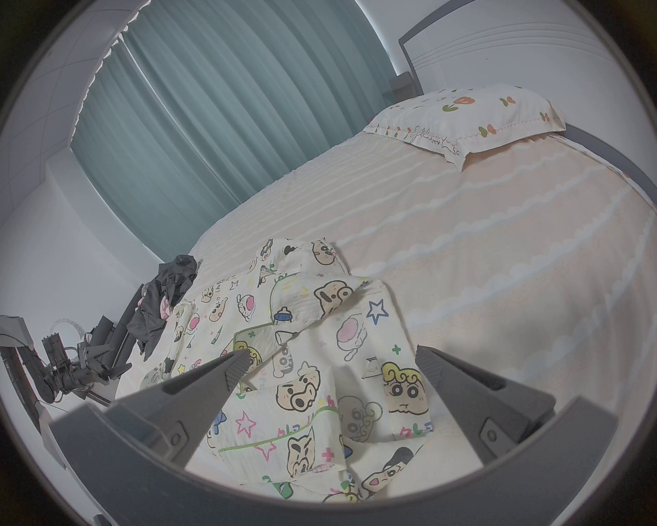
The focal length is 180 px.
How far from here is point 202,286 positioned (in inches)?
19.71

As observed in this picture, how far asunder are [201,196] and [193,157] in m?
0.372

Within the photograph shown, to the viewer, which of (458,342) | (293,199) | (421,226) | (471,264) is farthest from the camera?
(293,199)

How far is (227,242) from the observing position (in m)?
0.680

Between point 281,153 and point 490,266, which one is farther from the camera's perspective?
point 281,153

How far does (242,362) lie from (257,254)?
0.305 meters

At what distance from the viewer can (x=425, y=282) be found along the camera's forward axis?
16.7cm

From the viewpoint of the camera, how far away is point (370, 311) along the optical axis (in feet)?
0.571

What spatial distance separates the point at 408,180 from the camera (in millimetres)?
302

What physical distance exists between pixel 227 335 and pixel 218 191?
5.355 feet

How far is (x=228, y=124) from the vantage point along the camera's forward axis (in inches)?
41.03

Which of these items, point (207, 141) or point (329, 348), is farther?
point (207, 141)

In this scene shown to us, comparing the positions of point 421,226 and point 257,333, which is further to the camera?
point 421,226

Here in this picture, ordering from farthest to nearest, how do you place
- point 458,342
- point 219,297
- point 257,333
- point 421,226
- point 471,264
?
point 219,297, point 421,226, point 257,333, point 471,264, point 458,342

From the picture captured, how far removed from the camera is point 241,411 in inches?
5.49

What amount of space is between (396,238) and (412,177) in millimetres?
172

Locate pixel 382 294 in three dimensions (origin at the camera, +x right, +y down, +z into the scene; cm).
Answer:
(5.6, 3.2, 17.6)

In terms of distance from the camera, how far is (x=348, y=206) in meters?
0.349

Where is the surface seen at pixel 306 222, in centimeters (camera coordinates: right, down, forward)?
(-5.0, -9.2, 39.6)

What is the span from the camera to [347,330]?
0.178 meters

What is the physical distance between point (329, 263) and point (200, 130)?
1.706m

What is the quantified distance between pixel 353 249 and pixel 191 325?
1.381 ft

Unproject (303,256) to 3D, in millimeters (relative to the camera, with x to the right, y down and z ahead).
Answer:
(-31, -9, 228)
